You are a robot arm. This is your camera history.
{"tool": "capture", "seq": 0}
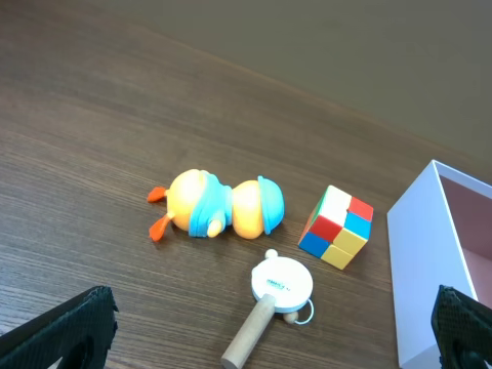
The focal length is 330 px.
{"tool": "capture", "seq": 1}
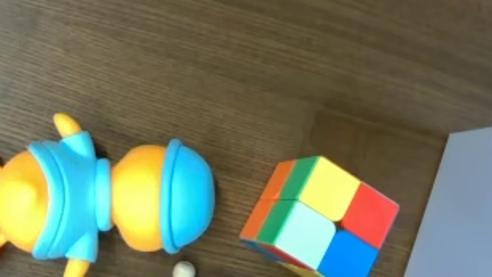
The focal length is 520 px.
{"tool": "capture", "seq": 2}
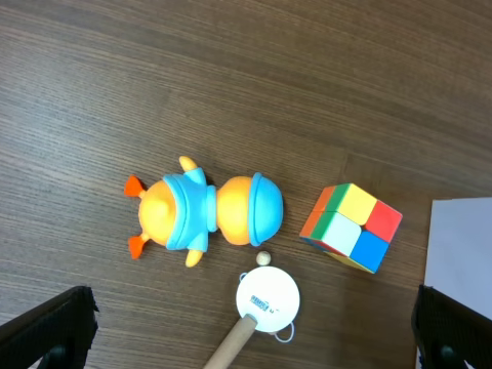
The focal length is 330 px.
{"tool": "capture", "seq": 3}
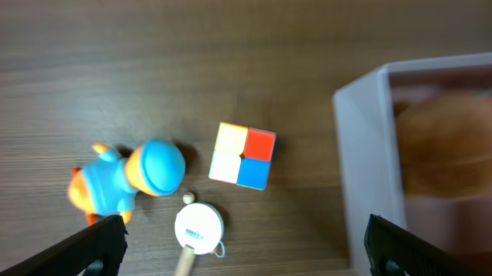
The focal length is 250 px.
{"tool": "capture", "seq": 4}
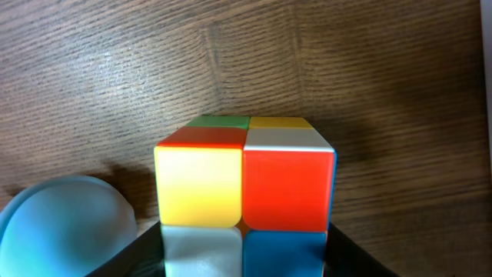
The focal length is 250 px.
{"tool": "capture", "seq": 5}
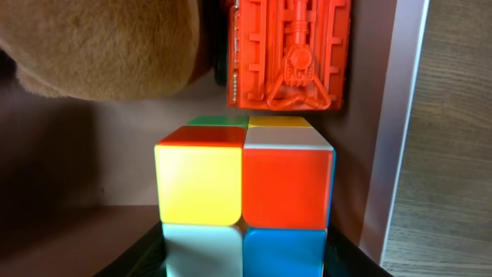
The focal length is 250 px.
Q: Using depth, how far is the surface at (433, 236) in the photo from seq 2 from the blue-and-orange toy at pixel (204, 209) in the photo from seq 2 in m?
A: 0.214 m
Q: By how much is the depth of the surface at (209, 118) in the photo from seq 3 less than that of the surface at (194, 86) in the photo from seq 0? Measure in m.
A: 0.222 m
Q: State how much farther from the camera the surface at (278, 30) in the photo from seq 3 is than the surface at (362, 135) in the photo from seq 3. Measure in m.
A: 0.056 m
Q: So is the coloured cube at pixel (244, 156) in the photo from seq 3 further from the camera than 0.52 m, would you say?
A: No
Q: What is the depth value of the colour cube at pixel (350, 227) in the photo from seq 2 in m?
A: 0.240 m
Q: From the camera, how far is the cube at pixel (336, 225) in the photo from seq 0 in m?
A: 0.287 m
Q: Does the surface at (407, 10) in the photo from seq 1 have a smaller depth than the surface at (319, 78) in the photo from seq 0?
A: Yes
